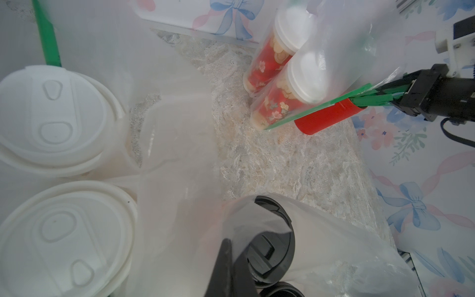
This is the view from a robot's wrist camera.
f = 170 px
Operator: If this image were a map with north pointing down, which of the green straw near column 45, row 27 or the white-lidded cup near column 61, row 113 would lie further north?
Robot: the white-lidded cup
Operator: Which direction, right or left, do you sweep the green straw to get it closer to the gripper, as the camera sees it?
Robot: right
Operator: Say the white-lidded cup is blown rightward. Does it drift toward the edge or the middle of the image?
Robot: the middle
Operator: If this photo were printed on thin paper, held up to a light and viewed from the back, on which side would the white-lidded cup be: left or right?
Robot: right
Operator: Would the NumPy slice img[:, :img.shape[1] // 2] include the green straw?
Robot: yes
